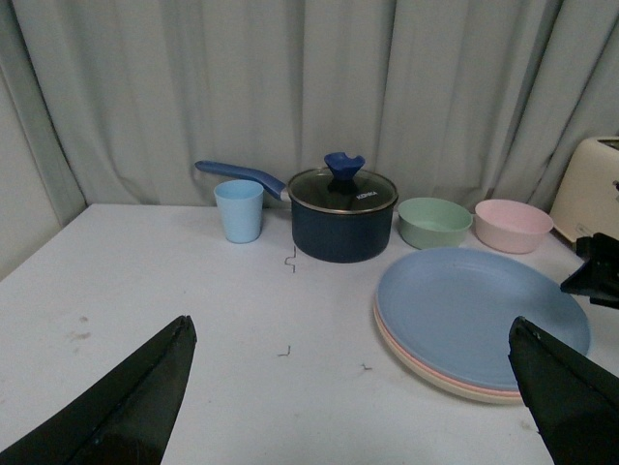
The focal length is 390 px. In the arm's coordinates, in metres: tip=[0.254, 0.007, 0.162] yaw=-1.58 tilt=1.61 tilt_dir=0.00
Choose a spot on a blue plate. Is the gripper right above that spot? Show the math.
Blue plate: pixel (480, 310)
Spot straight below the gripper: below the picture
Error right in the picture ~ 0.211 m
Error up in the picture ~ 0.301 m
Picture right, in the arm's axes = (cos(yaw), sin(yaw)) = (cos(-1.58), sin(-1.58)) = (-0.009, -1.000)
Picture up, in the arm's axes = (-sin(yaw), cos(yaw)) = (1.000, -0.009)
Move = error right * picture right + error up * picture up = 0.211 * (-0.009, -1.000) + 0.301 * (1.000, -0.009) = (0.299, -0.214) m
Goal = tip + move = (0.254, 0.007) + (0.299, -0.214) = (0.553, -0.207) m
Distance to move = sqrt(0.299**2 + (-0.214)**2) = 0.368 m
Lined up (within 0.02 m)? 0.368 >= 0.02, so no
